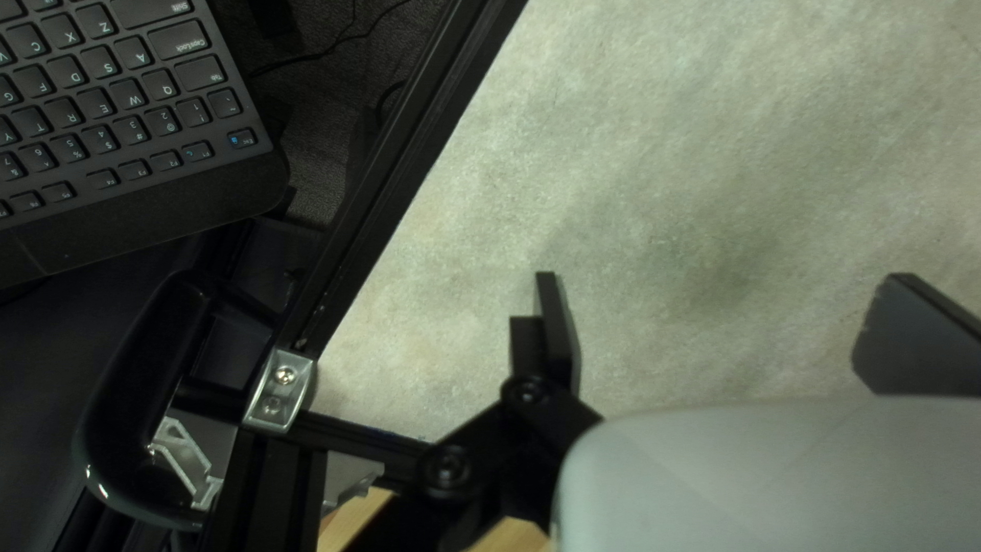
What's the actual width across the metal bracket at x=277, y=395? Give it in cm. Tell me briefly.
A grasp on the metal bracket at x=277, y=395 requires a jaw opening of about 2.0 centimeters.
How long is the metal bracket at x=277, y=395 in reality? Give it in cm. Tell me briefly.
At full length, the metal bracket at x=277, y=395 measures close to 3.4 centimeters.
